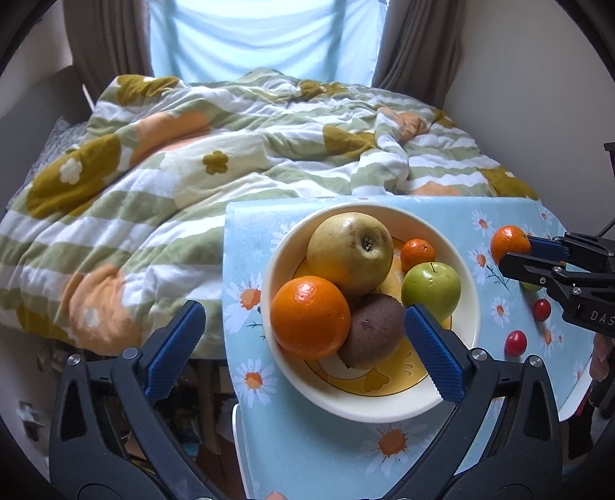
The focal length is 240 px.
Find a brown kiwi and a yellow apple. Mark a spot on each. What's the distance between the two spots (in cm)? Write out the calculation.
Brown kiwi: pixel (375, 333), depth ≈ 15.1 cm
Yellow apple: pixel (350, 252), depth ≈ 16.3 cm
Gap in the image plane ≈ 5.9 cm
Depth gap = 16.3 - 15.1 = 1.2 cm
Total distance = √(gap in the image plane² + depth gap²) = √(5.9² + 1.2²) = 6.0 cm
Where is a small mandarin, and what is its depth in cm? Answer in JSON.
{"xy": [418, 254], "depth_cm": 20.2}
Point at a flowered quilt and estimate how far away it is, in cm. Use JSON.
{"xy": [192, 173], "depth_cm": 50.2}
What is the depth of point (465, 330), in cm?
17.0
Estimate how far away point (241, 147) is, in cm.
55.6
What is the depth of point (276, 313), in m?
0.140
